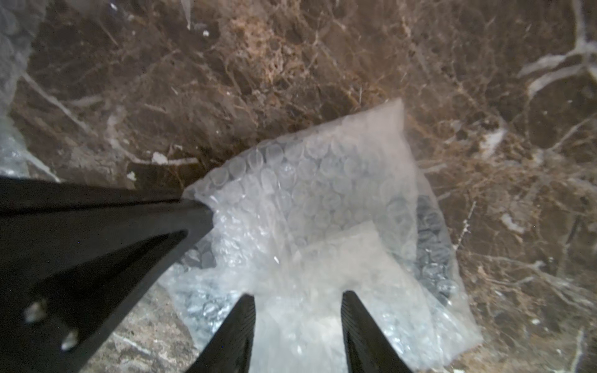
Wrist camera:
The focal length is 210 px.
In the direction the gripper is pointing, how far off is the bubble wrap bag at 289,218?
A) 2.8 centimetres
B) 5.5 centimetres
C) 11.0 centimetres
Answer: A)
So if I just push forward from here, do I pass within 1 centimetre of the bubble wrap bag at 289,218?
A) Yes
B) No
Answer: B)
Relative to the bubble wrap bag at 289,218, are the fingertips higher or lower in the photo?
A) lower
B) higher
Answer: A)
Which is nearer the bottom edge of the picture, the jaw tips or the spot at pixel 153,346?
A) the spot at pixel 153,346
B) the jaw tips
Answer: A)
